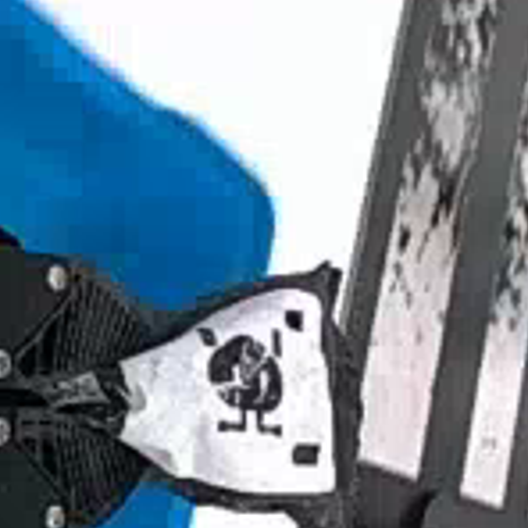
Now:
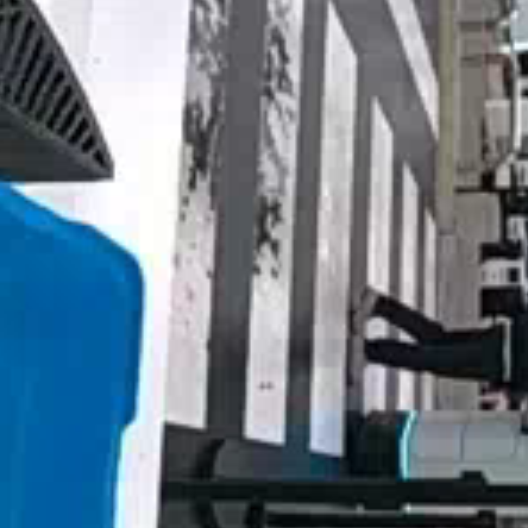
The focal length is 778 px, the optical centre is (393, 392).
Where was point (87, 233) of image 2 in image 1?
[186, 131]
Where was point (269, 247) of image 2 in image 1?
[509, 296]
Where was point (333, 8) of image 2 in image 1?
out of view
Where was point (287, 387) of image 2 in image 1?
[512, 445]
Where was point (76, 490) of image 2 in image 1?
[137, 504]
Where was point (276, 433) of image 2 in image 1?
[495, 493]
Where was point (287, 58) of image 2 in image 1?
out of view
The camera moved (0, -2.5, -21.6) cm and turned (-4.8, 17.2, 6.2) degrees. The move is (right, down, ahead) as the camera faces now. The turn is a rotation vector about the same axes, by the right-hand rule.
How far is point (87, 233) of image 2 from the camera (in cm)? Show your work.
Same point in image 1: (186, 131)
Lens distortion: small
With the camera's turn undone = (186, 131) rotated by (4.8, -17.2, -6.2) degrees = (-146, 53)
Shift in x = -146 - 87 = -233 px
Pixels from centre = -146 - 393 = -539 px
Depth = (focal length · move right - pixels from centre · move ahead) / shift = (778 · 0 - (-539) · (-21.6)) / (-233) = (0 - 11642.4) / (-233) = -11642.4 / (-233) = 50.0 cm
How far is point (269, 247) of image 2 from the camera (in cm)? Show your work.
Same point in image 1: (509, 296)
Lens distortion: small
With the camera's turn undone = (509, 296) rotated by (4.8, -17.2, -6.2) degrees = (259, 229)
Shift in y = 229 - 247 = -18 px
Pixels from centre = 229 - 392 = -163 px
Depth = (focal length · move down - pixels from centre · move ahead) / shift = (778 · (-2.5) - (-163) · (-21.6)) / (-18) = (-1945 - 3520.8) / (-18) = -5465.8 / (-18) = 303.7 cm
